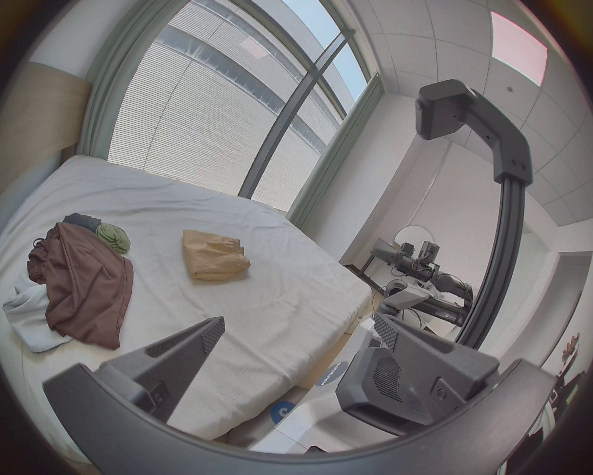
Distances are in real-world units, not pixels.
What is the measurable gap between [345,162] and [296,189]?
864 mm

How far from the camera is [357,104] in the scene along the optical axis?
68.93 inches

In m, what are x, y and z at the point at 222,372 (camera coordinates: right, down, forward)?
(-0.159, 0.290, 0.261)

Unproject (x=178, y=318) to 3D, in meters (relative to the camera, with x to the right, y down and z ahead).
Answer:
(-0.287, 0.196, 0.311)

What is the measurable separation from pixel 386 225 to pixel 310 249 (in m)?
1.853

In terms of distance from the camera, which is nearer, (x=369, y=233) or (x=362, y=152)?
(x=362, y=152)

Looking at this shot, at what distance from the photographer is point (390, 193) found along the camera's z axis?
6.898 feet

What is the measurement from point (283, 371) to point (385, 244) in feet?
7.542

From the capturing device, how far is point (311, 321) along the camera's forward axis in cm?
56.3

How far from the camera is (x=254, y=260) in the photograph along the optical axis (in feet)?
2.375

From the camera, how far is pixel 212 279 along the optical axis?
47.8 cm

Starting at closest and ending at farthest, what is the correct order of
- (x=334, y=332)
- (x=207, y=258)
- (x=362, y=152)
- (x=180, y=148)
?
1. (x=207, y=258)
2. (x=334, y=332)
3. (x=180, y=148)
4. (x=362, y=152)

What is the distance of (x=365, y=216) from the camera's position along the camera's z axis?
204.9 centimetres

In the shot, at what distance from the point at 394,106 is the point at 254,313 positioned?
306.1cm

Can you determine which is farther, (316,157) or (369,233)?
(369,233)

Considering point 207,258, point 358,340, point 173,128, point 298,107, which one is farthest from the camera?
point 298,107

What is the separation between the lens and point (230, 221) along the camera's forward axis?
933 mm

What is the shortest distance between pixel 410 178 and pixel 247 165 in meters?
2.562

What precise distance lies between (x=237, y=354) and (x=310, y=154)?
2148mm

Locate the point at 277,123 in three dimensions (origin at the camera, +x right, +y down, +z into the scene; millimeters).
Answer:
(-200, -1211, 1472)

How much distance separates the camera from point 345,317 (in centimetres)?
69.6

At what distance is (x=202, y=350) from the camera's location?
6.5 centimetres

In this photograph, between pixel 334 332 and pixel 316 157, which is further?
pixel 316 157
